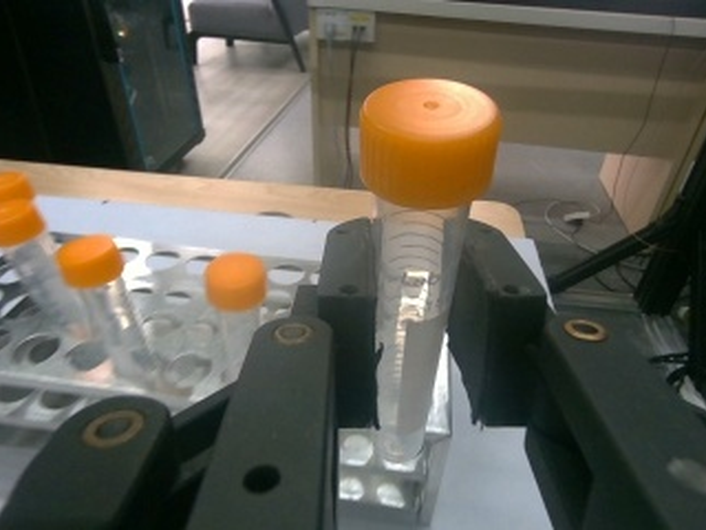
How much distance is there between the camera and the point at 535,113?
1.421 m

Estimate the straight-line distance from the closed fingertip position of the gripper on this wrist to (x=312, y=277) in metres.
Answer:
0.148

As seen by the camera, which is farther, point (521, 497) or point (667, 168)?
point (667, 168)

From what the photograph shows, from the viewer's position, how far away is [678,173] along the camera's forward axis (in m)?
1.429

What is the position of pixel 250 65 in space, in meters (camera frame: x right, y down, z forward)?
(-0.733, -1.435, 3.477)

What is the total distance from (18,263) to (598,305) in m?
1.507

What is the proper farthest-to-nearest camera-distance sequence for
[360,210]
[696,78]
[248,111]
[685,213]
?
1. [248,111]
2. [696,78]
3. [685,213]
4. [360,210]

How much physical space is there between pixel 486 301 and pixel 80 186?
0.553m

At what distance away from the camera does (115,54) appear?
143.9 centimetres

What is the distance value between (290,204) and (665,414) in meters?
0.466

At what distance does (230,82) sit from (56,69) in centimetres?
184.4

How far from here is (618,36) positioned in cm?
125.9

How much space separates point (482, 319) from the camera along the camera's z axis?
7.8cm

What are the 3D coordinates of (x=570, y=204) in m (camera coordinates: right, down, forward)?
(0.888, -0.248, 1.913)

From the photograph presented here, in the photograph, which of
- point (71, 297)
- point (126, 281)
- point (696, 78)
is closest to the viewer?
point (71, 297)

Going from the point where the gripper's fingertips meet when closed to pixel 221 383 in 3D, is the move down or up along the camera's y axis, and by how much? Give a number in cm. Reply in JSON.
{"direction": "down", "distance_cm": 4.3}

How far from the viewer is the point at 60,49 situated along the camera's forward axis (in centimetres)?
133.9

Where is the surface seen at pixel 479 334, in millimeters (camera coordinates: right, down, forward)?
(21, 12, 79)

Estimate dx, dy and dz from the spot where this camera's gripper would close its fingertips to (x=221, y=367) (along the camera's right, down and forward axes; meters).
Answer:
(-0.070, 0.037, 0.095)

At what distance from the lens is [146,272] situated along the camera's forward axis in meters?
0.258

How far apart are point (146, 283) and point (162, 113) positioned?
172.8 cm

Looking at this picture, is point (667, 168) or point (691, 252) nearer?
point (691, 252)

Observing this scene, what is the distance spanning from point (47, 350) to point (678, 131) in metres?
1.625

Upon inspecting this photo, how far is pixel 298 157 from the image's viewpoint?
7.200ft

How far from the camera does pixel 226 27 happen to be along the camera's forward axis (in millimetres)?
3058

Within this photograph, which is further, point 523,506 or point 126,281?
point 126,281

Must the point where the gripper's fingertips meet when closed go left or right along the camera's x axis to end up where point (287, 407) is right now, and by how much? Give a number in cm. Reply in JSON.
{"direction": "left", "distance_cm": 2.2}
